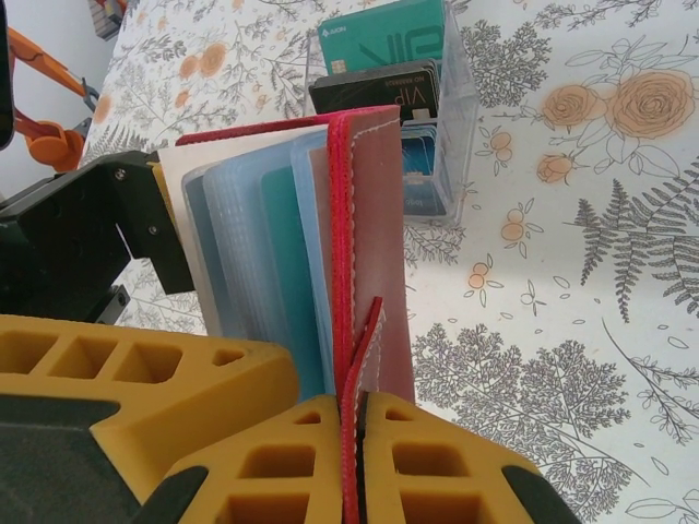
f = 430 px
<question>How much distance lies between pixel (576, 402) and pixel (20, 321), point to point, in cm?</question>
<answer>24.3 centimetres</answer>
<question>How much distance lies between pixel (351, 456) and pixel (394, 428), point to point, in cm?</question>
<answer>1.3 centimetres</answer>
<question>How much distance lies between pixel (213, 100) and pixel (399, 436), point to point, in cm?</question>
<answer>45.1 centimetres</answer>
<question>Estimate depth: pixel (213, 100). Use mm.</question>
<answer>448 millimetres</answer>
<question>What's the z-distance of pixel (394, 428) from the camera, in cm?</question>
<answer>7.4 centimetres</answer>
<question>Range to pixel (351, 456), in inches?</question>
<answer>2.5 inches</answer>
